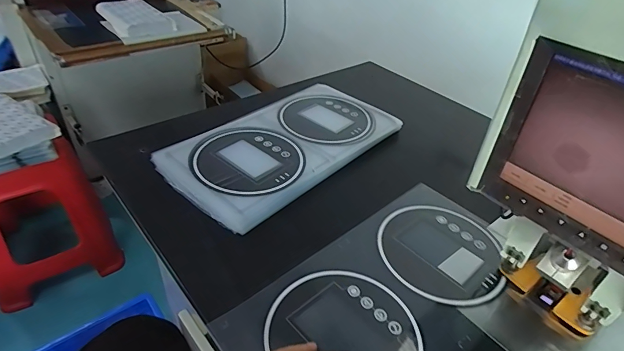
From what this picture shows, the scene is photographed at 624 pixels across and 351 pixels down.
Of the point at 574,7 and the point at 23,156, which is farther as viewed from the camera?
the point at 23,156

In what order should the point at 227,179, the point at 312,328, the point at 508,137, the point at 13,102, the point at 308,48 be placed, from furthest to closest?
1. the point at 308,48
2. the point at 13,102
3. the point at 227,179
4. the point at 312,328
5. the point at 508,137

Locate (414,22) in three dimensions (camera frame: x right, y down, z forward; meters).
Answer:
(0.360, -0.538, 1.388)

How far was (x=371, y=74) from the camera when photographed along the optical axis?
37.12 inches

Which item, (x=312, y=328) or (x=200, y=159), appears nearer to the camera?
(x=312, y=328)

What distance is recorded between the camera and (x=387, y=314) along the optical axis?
0.44m

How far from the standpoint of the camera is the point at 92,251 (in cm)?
126.6

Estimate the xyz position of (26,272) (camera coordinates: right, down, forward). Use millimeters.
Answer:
(-870, 295, 1206)

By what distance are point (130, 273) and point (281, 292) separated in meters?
1.07

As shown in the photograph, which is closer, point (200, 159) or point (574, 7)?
point (574, 7)

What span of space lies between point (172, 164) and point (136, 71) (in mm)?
840

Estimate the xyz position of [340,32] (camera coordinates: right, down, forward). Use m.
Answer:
(0.110, -0.566, 1.560)

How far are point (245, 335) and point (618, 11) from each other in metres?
0.42

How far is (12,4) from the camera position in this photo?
129.7cm

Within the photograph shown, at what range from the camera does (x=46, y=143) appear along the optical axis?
3.460 feet

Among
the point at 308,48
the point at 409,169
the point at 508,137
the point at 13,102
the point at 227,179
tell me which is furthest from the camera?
the point at 308,48

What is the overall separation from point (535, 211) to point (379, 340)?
201 mm

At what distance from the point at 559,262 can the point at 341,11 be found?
51.94 inches

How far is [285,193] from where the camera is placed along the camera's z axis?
56.2 cm

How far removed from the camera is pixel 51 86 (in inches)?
53.15

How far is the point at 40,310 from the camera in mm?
1235

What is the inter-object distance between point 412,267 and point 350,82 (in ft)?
1.82

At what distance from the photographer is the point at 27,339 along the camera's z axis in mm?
1195
